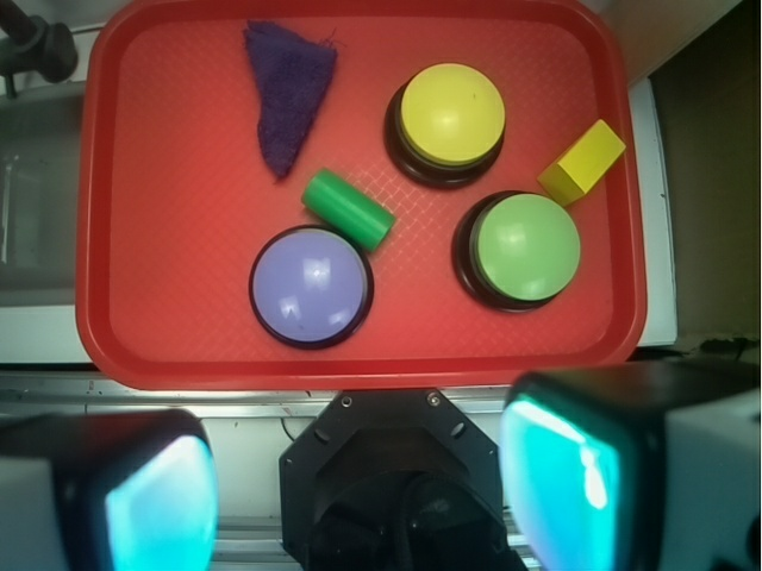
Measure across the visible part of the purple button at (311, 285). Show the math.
Physical size ≈ 7.9 cm
Endpoints: (266, 331), (352, 245)
Size in the image = √((352 − 266)² + (331 − 245)²) = 122 px
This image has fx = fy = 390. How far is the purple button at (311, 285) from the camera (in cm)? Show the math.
Depth = focal length × physical size / size in the image = 390 × 7.9 / 122 = 25.3 cm
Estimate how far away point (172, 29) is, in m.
0.293
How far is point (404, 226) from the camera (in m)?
0.290
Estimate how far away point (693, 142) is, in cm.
28.0
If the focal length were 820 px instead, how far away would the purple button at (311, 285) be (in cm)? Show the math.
Depth = focal length × physical size / size in the image = 820 × 7.9 / 122 = 53.1 cm
